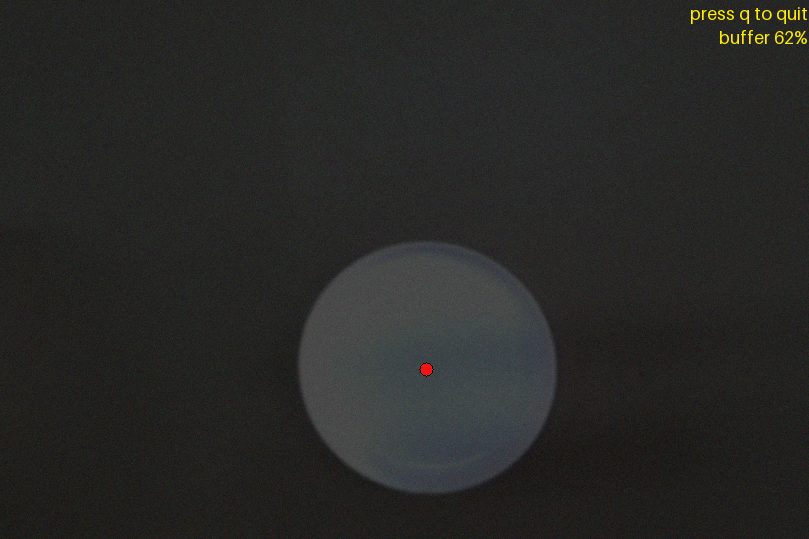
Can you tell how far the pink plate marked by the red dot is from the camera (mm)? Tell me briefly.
Maybe 560 mm.

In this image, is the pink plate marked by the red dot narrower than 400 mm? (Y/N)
Y

